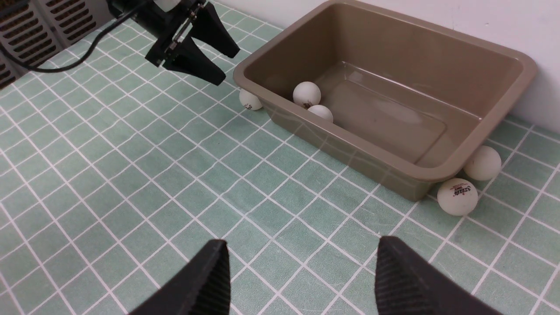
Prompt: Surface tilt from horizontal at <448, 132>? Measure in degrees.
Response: 1

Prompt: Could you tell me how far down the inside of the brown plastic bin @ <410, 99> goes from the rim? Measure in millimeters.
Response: 92

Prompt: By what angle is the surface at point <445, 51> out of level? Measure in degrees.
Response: 84

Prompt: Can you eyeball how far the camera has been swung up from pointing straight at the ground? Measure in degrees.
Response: 42

